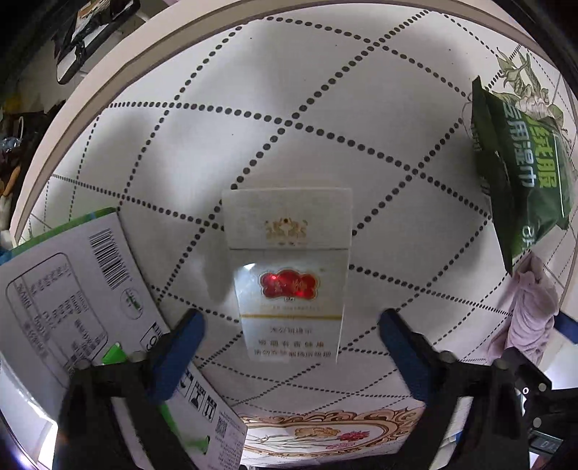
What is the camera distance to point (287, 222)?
0.276ft

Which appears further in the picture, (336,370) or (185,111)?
(336,370)

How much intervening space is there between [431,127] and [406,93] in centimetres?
1.7

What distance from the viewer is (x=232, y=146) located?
0.07 metres

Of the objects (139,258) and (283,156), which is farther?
(139,258)

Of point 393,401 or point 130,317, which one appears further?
point 393,401

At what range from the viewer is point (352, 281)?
0.311 ft

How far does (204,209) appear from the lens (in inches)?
3.41

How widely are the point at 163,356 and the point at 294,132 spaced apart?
0.10 metres

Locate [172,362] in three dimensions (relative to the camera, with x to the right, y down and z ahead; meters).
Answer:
(-0.048, 0.047, 0.072)

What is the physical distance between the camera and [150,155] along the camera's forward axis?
7.8 cm

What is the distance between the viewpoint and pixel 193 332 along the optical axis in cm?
9.6

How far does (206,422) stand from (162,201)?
0.533ft

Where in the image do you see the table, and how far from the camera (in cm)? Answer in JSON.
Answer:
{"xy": [324, 119], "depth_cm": 6.9}

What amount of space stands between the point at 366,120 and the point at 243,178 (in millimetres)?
51

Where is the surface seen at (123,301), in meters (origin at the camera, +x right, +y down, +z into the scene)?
(-0.089, 0.030, 0.092)

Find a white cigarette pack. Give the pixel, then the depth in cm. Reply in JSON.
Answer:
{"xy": [289, 274], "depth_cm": 9.3}

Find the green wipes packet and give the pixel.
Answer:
[524,173]

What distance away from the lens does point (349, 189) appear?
78 mm

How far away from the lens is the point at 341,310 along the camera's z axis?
3.83 inches
